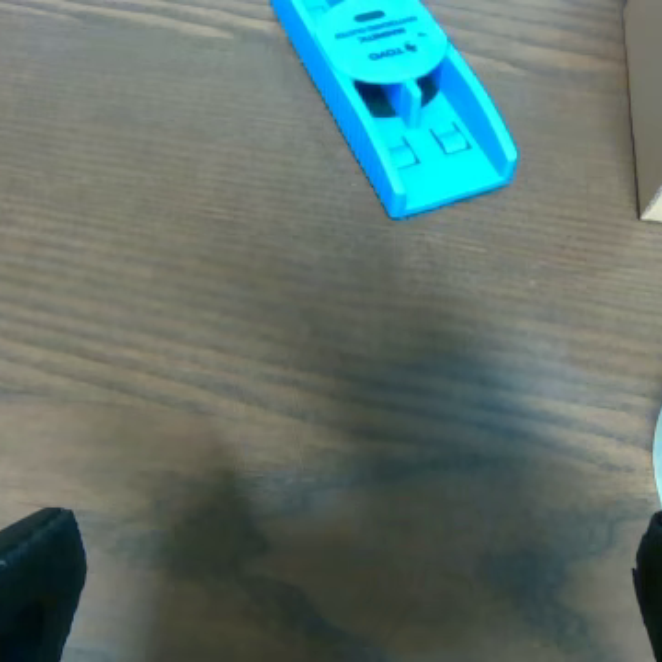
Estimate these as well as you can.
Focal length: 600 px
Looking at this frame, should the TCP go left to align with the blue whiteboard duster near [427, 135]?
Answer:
No
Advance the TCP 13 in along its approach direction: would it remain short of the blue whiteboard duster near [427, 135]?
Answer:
No
